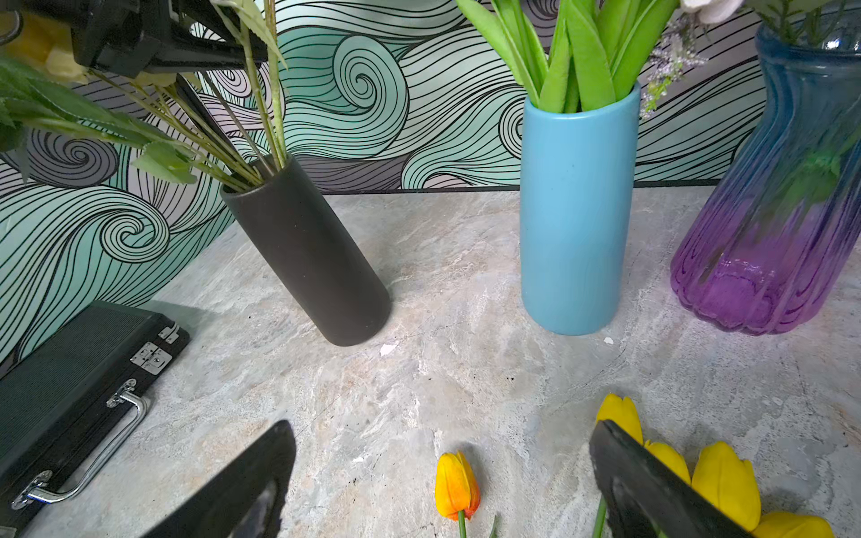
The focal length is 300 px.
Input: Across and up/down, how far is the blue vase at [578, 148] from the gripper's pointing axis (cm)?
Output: 9.1 centimetres to the right, 6.4 centimetres up
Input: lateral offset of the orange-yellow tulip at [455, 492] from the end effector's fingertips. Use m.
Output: 0.012 metres to the right
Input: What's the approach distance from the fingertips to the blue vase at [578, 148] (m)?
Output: approximately 0.150 metres
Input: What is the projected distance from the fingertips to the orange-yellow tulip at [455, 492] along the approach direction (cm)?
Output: approximately 7.4 centimetres
